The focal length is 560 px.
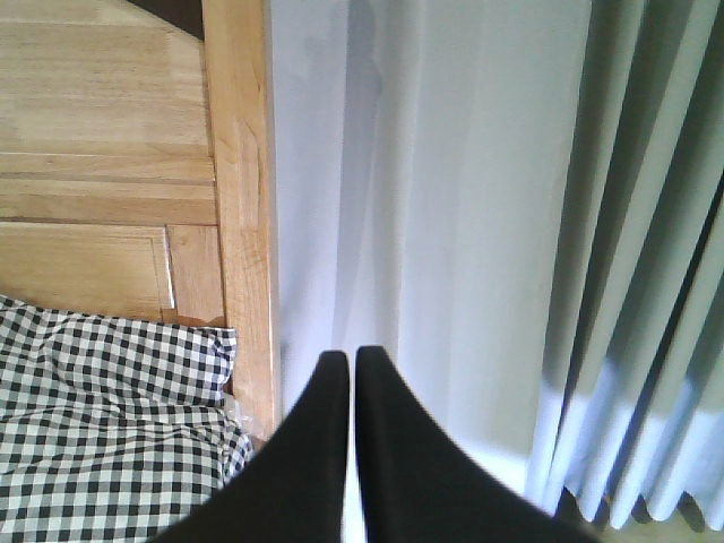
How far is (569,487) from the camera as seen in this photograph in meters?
1.186

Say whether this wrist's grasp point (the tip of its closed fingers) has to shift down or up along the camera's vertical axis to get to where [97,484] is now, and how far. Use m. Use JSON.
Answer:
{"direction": "down", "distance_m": 0.207}

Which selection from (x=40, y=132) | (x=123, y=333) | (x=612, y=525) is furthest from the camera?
(x=612, y=525)

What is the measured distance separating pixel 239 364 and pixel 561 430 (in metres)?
0.644

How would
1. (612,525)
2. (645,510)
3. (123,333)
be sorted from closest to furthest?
(123,333) < (612,525) < (645,510)

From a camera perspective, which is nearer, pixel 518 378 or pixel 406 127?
pixel 406 127

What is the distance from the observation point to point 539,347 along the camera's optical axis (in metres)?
0.844

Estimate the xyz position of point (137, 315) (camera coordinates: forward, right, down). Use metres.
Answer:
(0.750, -0.284, 0.091)

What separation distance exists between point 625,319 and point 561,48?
52.6 cm

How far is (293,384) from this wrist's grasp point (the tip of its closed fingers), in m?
0.786

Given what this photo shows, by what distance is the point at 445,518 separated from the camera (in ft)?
0.202

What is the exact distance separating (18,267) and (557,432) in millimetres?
944

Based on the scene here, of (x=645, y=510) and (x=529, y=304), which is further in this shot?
(x=645, y=510)

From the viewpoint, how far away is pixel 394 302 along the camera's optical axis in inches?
30.63

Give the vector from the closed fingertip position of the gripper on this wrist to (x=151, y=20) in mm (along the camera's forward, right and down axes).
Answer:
(477, -211, -270)

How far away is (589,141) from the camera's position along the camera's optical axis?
0.823 meters

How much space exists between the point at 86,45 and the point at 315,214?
1.173 feet

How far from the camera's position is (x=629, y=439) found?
108.1 centimetres

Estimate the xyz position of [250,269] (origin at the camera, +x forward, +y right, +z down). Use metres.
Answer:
(0.706, -0.125, 0.029)

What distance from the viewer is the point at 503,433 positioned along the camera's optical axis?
89.1 centimetres

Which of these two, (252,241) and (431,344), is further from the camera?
(431,344)

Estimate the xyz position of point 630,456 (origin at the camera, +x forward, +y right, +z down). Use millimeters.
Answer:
(1081, 536, 400)

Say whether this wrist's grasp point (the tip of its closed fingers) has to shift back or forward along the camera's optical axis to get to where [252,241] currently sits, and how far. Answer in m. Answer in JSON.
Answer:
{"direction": "forward", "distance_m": 0.568}

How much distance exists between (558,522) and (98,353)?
0.726 meters

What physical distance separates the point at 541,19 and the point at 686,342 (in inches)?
23.85

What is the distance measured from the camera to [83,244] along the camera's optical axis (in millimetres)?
708

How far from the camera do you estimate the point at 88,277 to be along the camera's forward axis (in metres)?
0.728
